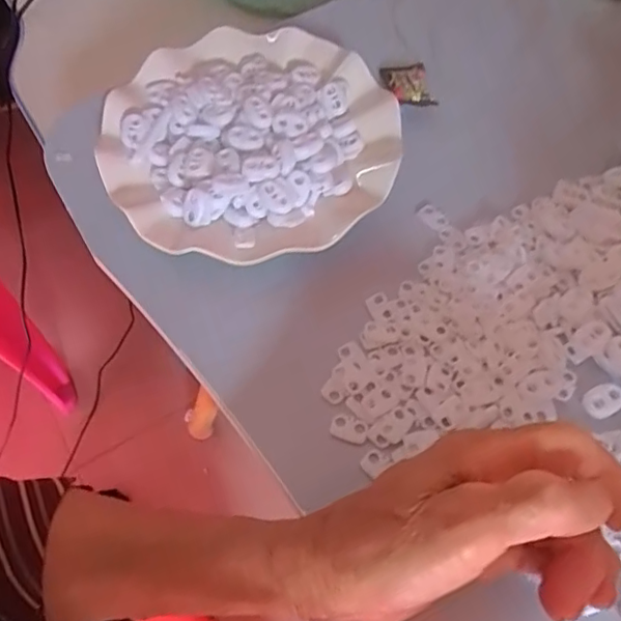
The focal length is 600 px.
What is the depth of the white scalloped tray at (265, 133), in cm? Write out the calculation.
Endpoints: (95, 147), (402, 145)
Actual size ≈ 18.6 cm
Size in pixels = √((402 - 95)² + (147 - 145)²) = 307 px
Distance from the camera = focal length × actual size / size in pixels = 600 × 18.6 / 307 = 36.4 cm
